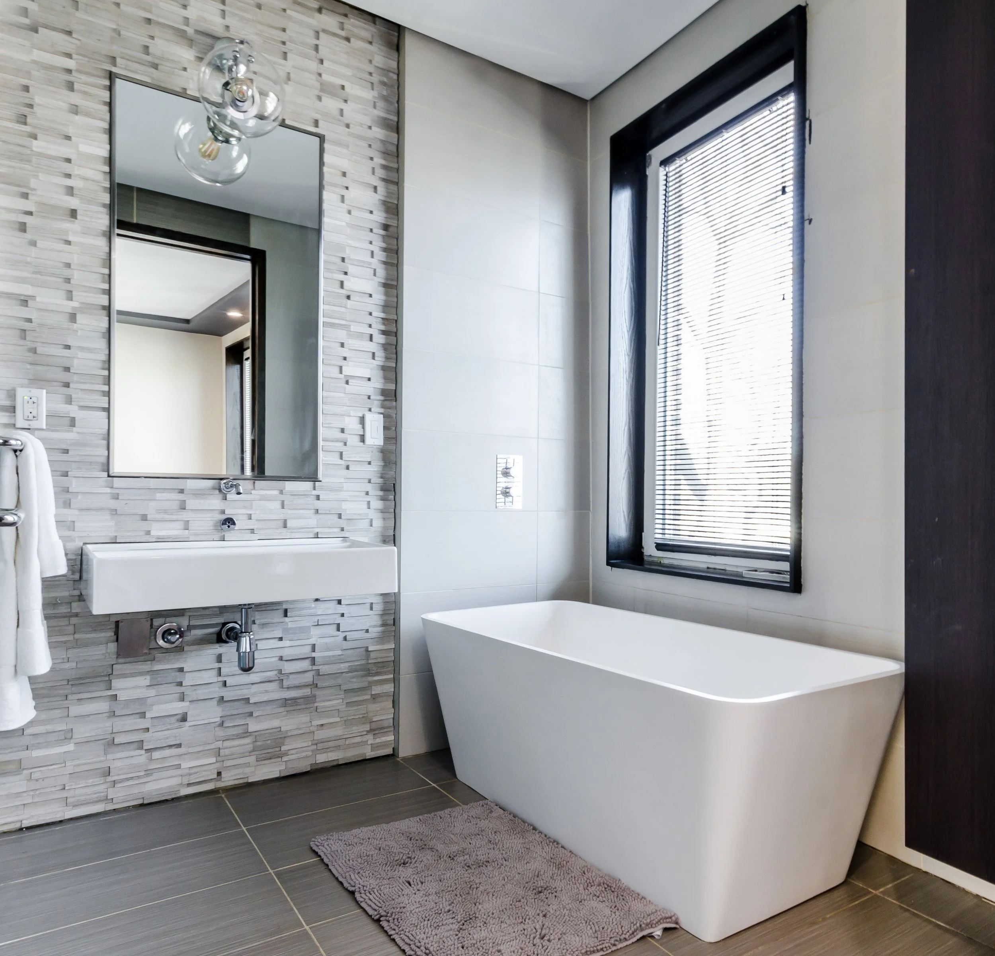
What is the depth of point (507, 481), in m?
3.129
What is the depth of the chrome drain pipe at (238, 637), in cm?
244.5
